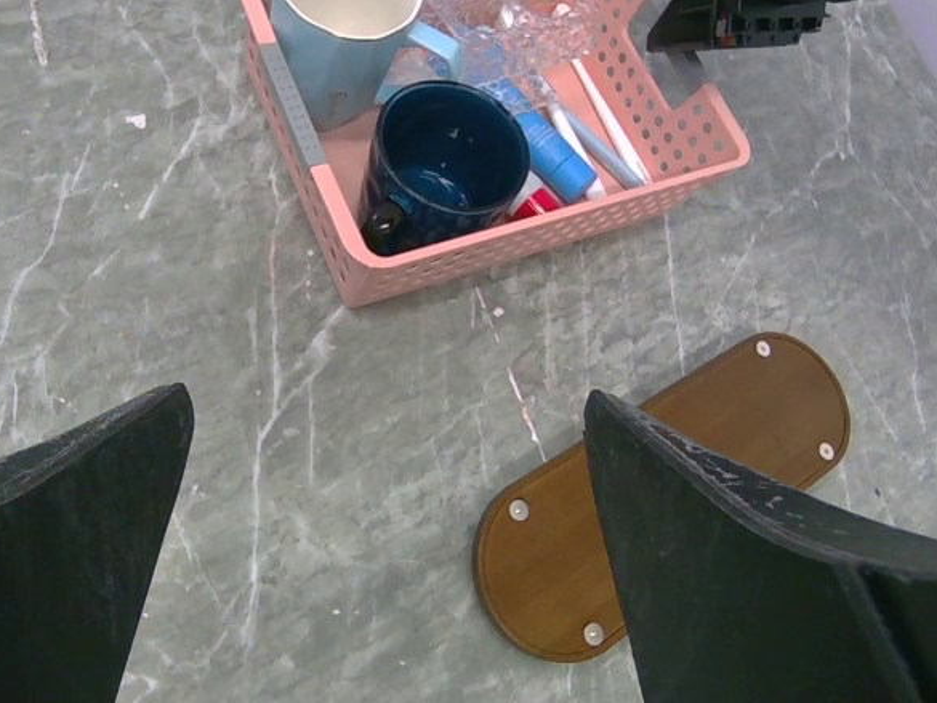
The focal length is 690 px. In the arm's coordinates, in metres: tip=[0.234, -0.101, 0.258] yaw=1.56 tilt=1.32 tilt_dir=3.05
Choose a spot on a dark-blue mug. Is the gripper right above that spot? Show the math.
Dark-blue mug: pixel (446, 175)
Spot straight below the gripper: (263, 536)
Gap right in the picture ≈ 0.094 m
Gap up in the picture ≈ 0.230 m
Picture right, in the arm's axes = (cos(yaw), sin(yaw)) = (cos(1.56), sin(1.56)) = (0.011, 1.000)
Picture up, in the arm's axes = (-sin(yaw), cos(yaw)) = (-1.000, 0.011)
Move = gap right × picture right + gap up × picture up = 0.094 × (0.011, 1.000) + 0.230 × (-1.000, 0.011) = (-0.229, 0.097) m
Goal = tip + move = (0.234, -0.101) + (-0.229, 0.097) = (0.005, -0.004) m
Distance to move = √((-0.229)² + 0.097²) = 0.249 m
Lined up (within 0.02 m)? 0.249 ≥ 0.02, so no
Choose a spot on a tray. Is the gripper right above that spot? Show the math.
Tray: pixel (686, 135)
Spot straight below the gripper: (263, 536)
Gap right in the picture ≈ 0.266 m
Gap up in the picture ≈ 0.280 m
Picture right, in the arm's axes = (cos(yaw), sin(yaw)) = (cos(1.56), sin(1.56)) = (0.011, 1.000)
Picture up, in the arm's axes = (-sin(yaw), cos(yaw)) = (-1.000, 0.011)
Move = gap right × picture right + gap up × picture up = 0.266 × (0.011, 1.000) + 0.280 × (-1.000, 0.011) = (-0.277, 0.269) m
Goal = tip + move = (0.234, -0.101) + (-0.277, 0.269) = (-0.043, 0.168) m
Distance to move = √((-0.277)² + 0.269²) = 0.386 m
Lined up (within 0.02 m)? 0.386 ≥ 0.02, so no
